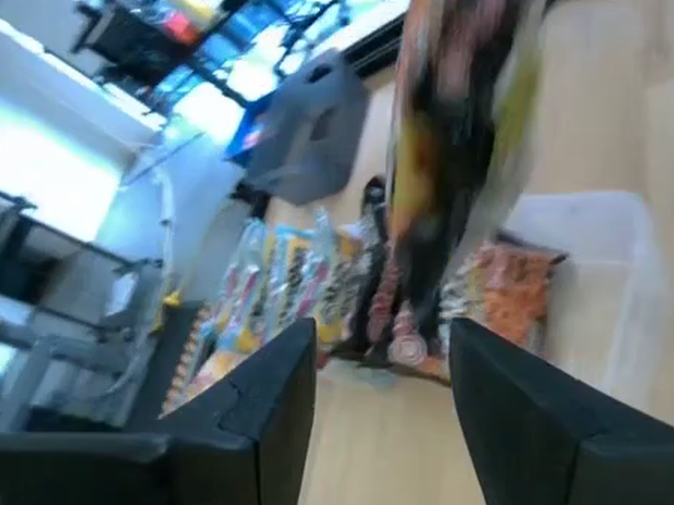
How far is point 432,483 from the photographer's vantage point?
1.183 ft

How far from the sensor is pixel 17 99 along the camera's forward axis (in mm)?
3693

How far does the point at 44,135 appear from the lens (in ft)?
12.43

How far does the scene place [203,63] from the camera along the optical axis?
305.2cm

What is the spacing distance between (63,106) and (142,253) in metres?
1.45

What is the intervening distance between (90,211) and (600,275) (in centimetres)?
428.3

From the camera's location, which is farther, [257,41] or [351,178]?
[257,41]

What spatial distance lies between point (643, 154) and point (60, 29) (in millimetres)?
3833

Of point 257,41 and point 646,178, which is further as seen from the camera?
point 257,41

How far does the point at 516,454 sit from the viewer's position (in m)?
0.07

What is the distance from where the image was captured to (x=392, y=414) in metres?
0.42

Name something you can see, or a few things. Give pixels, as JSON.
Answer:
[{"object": "packet", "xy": [452, 142]}]

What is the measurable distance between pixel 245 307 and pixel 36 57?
4337mm

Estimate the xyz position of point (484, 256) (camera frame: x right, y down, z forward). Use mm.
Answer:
(103, 3, 337)

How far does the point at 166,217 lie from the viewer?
377.3 centimetres

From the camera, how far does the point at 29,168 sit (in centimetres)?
368.5

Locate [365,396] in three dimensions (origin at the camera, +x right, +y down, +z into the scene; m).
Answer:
(0.026, 0.134, 0.449)

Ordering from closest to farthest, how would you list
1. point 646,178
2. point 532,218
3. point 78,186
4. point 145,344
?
point 646,178 < point 532,218 < point 145,344 < point 78,186
